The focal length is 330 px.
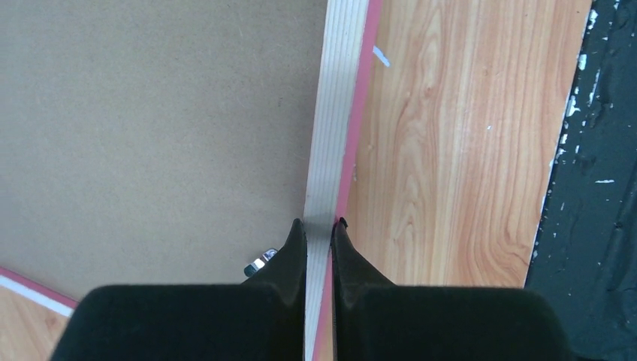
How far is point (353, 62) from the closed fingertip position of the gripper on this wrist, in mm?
72

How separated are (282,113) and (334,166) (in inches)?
2.94

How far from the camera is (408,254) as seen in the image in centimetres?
23.4

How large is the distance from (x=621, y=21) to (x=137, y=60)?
0.267 metres

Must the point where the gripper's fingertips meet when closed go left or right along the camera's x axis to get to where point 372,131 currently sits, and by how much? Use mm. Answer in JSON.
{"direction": "right", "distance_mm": 31}

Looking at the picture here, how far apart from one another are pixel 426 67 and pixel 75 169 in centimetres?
26.3

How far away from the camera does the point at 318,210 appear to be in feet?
0.439

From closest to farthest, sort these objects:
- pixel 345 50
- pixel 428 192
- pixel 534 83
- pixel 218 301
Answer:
pixel 218 301 → pixel 345 50 → pixel 534 83 → pixel 428 192

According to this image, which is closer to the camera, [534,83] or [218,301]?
[218,301]

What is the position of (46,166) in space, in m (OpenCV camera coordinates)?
(-0.220, -0.014, 0.253)

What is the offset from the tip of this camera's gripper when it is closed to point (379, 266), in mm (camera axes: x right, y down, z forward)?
(42, 43, 94)

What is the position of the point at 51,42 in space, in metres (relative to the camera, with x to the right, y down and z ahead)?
(-0.180, -0.093, 0.211)

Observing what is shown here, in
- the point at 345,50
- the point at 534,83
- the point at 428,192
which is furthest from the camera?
the point at 428,192

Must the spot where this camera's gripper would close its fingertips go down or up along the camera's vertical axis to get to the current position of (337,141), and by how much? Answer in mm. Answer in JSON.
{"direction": "up", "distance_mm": 35}

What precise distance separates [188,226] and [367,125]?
14.8 centimetres

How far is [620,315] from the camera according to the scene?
0.713ft

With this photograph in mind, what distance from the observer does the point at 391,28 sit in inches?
7.05

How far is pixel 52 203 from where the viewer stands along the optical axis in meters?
0.267

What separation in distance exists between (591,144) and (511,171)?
0.141 ft

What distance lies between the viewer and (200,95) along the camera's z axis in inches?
7.75

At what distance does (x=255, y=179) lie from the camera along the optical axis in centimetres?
20.8

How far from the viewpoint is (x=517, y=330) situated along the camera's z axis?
31 mm

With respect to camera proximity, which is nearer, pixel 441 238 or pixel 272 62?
pixel 272 62

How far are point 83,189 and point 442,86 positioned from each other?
271mm

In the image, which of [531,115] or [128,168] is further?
[128,168]

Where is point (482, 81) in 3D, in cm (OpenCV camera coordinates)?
(8.9, -5.7, 18.1)

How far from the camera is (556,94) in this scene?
0.175 m
